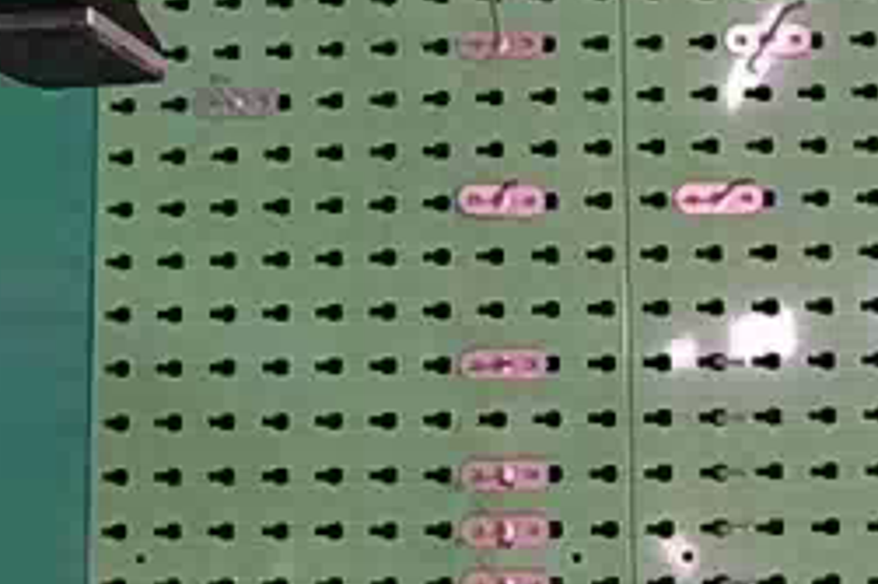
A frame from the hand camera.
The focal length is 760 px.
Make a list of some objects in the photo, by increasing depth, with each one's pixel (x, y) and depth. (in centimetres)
- pink hook plate: [491, 529]; 67.9 cm
- pink hook plate: [480, 473]; 68.3 cm
- pink hook plate: [697, 197]; 69.2 cm
- pink hook plate: [501, 197]; 69.4 cm
- pink hook plate: [477, 43]; 70.7 cm

